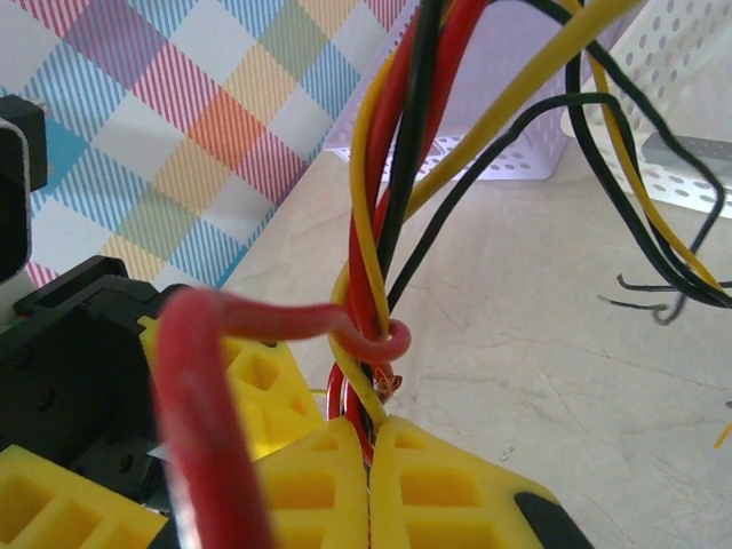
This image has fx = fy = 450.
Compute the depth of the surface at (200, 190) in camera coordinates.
68.4 centimetres
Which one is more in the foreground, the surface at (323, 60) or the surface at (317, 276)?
the surface at (317, 276)
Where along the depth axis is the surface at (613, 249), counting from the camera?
31.7 centimetres
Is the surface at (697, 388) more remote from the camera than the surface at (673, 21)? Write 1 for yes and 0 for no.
0
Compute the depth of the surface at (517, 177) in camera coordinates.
40.3 centimetres
